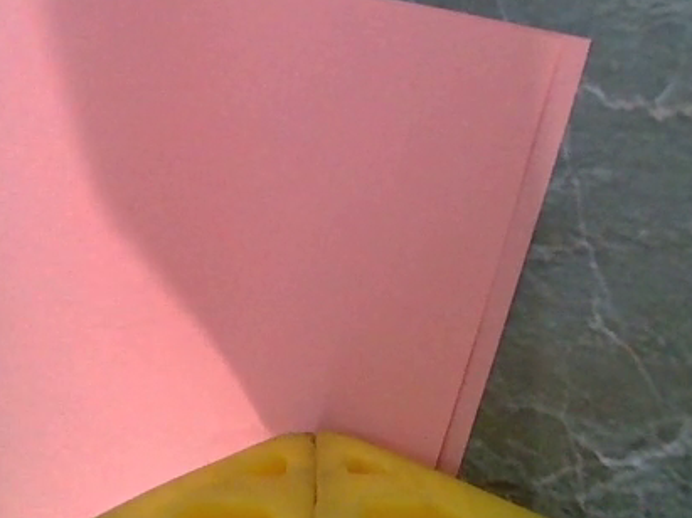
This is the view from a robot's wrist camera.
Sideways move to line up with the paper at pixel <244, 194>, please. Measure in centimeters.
1.1 to the left
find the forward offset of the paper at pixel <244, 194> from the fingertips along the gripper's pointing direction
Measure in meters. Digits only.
0.015
